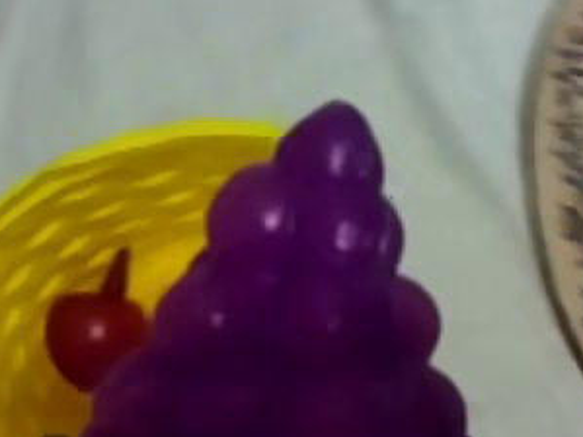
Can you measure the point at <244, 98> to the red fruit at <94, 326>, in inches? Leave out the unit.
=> 5.4
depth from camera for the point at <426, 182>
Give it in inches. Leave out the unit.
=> 13.7
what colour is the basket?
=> the basket is yellow.
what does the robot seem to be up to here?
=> probably handling toy fruit around a basket
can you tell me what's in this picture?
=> a shiny purple toy bunch of grapes is up close, with a yellow basket and a small red fruit behind it on a pale surface, and part of a round beige object at the right edge.
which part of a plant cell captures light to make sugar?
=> the chloroplast
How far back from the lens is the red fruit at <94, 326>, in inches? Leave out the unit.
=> 12.4
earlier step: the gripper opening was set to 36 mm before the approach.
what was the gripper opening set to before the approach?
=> 36 mm
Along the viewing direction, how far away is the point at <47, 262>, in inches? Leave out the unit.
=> 11.9
